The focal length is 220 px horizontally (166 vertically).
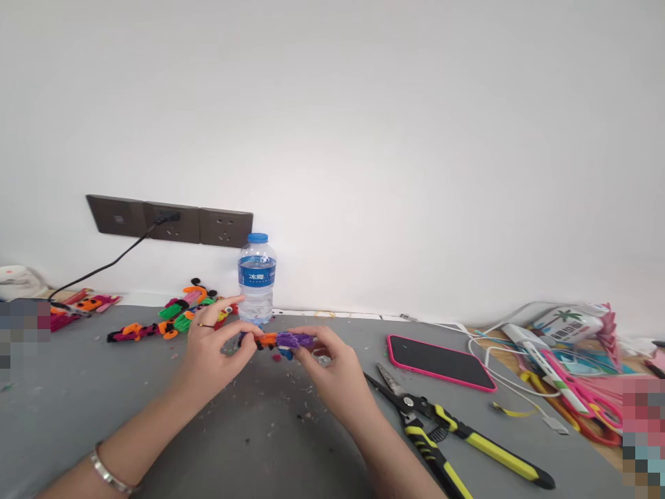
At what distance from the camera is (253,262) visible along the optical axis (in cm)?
32.1

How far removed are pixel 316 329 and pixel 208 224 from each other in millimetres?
260

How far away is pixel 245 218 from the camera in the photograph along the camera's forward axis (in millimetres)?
317

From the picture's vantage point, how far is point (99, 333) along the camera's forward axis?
27.2 centimetres

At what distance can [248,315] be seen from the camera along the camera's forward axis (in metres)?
0.36

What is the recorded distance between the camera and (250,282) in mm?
324

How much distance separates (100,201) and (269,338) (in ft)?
1.21

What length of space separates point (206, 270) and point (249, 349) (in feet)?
0.74

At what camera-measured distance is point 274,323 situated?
40.5cm

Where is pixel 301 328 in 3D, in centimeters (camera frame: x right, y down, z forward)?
(-4.1, 13.8, 28.0)

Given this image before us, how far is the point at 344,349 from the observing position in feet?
0.86

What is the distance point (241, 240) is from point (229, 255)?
0.189 feet

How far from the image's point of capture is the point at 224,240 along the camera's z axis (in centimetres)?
33.3

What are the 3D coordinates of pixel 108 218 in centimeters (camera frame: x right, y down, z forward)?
(-35.3, -6.6, 27.4)

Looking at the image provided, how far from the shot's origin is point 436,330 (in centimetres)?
50.8

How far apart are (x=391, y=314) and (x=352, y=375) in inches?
11.99

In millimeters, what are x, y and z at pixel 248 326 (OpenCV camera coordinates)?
(-105, 128, 254)
